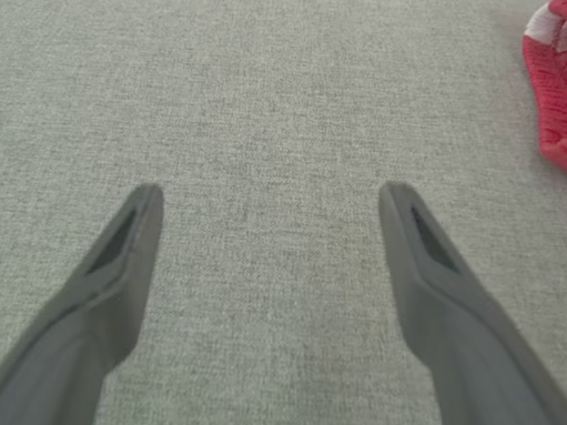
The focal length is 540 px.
Q1. How far does the surface at 250,224 lie from the point of view of this shot? No need to be exact.
A1. 183 millimetres.

Q2. I want the one farther from the camera, the surface at 320,155 or the surface at 228,43.
A2. The surface at 228,43.

Q3. Length of the straight line joining the surface at 71,221 and the surface at 357,182? No need to be exact.
A3. 101 millimetres.

Q4. Can you tell how far the surface at 357,182 is from the camera? No need to be exact.
A4. 197 millimetres.

Q5. 400 millimetres: is the surface at 290,386 farther than that from the camera? True or false?
A5. False.

Q6. Quick check: how far is the surface at 228,43 from the surface at 320,155? No need to be exact.
A6. 81 millimetres.

